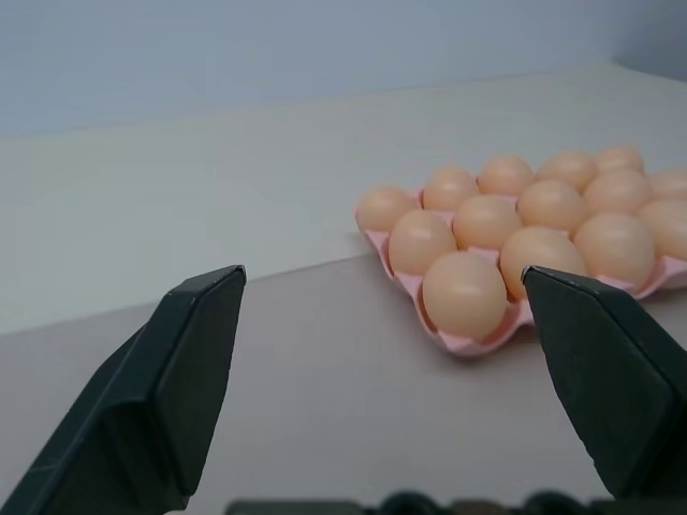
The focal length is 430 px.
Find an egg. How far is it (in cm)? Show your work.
Location: (464, 289)
Endpoints: (423, 284), (505, 304)
Size in the image = sqrt((505 - 423)^2 + (304 - 284)^2) = 84 px
Physical size: about 4.1 cm
Depth = focal length * physical size / size in the image = 430 * 4.1 / 84 = 21.0 cm
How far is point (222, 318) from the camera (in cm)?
8.7
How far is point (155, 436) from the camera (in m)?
0.06
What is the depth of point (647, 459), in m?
0.06
